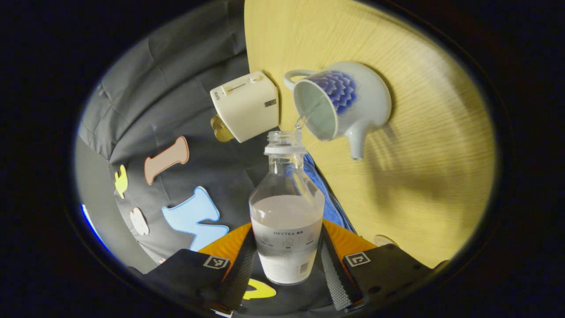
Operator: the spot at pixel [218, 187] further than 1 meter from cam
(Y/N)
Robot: N
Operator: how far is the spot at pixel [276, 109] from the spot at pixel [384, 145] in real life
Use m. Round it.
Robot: about 0.31 meters
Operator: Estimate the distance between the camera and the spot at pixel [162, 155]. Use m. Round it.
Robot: about 0.50 meters
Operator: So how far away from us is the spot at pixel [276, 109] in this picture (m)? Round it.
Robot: about 0.37 meters
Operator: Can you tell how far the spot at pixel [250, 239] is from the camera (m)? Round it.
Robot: about 0.11 meters
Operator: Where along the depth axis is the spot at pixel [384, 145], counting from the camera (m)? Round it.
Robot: about 0.14 meters
